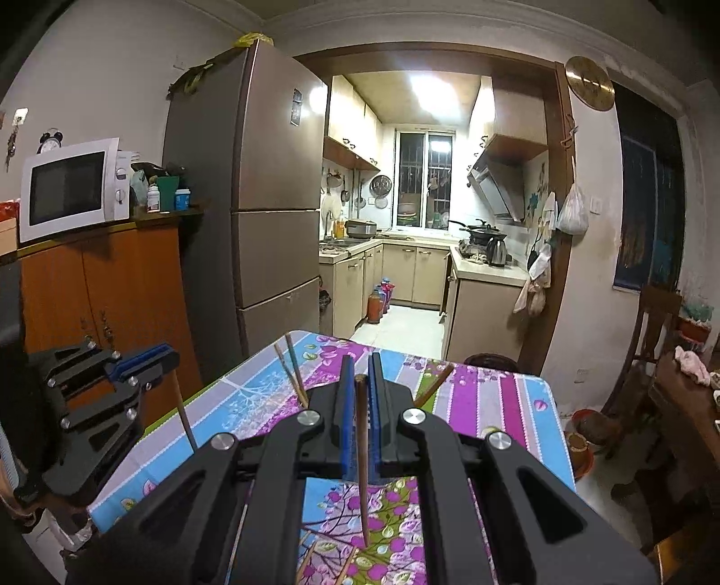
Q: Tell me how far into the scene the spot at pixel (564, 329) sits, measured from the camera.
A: 48.6 inches
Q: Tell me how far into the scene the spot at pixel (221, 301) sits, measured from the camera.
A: 38.9 inches
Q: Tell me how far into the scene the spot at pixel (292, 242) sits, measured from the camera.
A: 46.2 inches
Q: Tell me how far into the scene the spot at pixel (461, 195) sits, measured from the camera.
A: 127.4 inches
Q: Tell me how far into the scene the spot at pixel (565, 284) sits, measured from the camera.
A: 46.2 inches
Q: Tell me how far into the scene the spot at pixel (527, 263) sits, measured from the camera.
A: 67.5 inches
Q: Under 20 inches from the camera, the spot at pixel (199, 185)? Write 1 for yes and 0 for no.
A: 0
